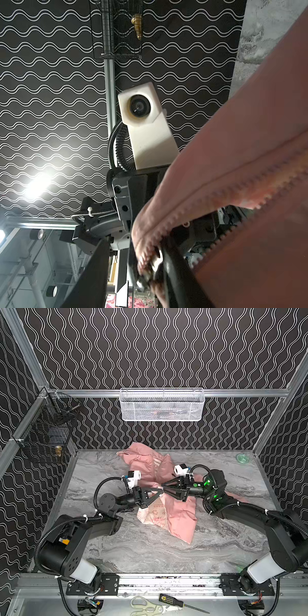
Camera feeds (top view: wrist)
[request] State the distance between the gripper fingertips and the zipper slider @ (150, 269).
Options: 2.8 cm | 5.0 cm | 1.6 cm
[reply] 1.6 cm
